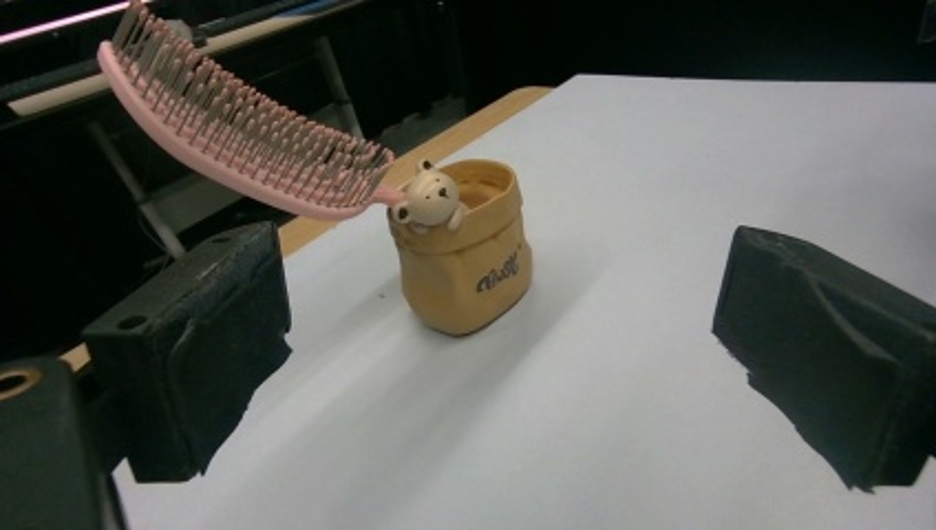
> Would shoving the pink hairbrush rightward bring it closer to the middle of the picture?
Yes
> When adding a border on one side to centre the pink hairbrush, which side is left without a border, right or left?
Right
